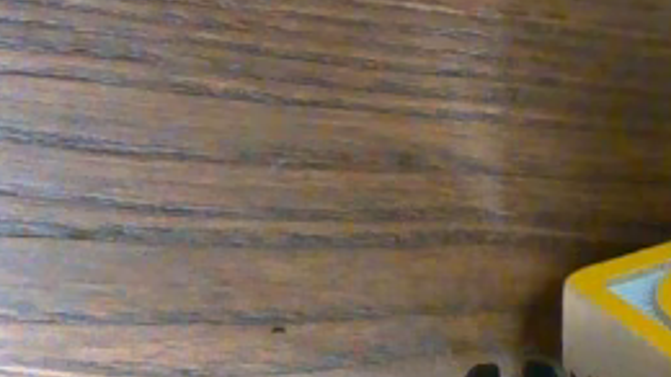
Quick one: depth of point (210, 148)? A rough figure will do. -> Approx. 4 inches.
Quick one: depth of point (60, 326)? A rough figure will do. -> Approx. 4 inches.
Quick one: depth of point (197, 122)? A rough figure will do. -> Approx. 4 inches.
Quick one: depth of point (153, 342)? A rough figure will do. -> Approx. 4 inches.
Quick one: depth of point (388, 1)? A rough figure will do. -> Approx. 4 inches.
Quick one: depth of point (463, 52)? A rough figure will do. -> Approx. 4 inches.
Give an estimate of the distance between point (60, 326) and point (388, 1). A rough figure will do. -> Approx. 2 inches.
